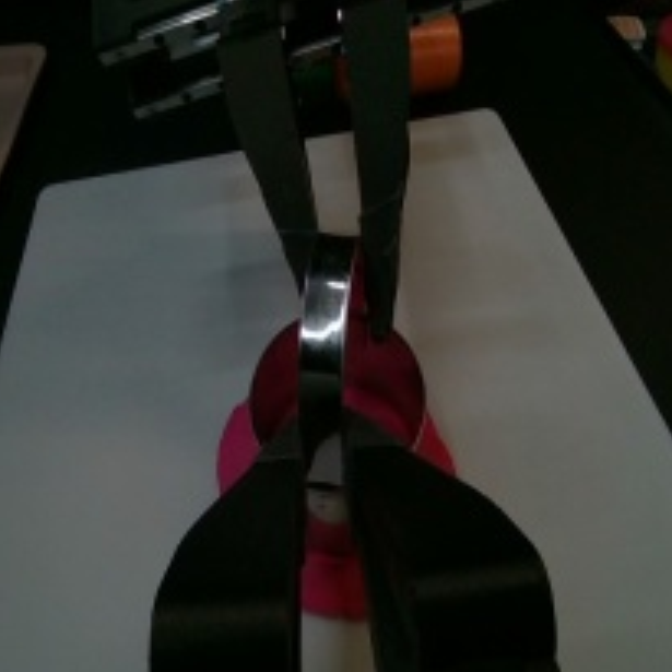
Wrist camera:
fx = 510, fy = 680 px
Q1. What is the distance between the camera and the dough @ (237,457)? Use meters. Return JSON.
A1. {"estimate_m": 0.179}

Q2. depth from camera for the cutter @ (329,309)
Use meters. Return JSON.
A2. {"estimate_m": 0.125}

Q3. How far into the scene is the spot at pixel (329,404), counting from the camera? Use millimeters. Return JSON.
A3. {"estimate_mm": 125}

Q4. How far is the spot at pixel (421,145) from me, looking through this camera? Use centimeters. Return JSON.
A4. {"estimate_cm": 28.4}

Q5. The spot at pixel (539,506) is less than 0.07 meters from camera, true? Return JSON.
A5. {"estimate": false}

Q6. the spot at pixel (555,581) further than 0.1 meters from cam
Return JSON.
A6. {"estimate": true}

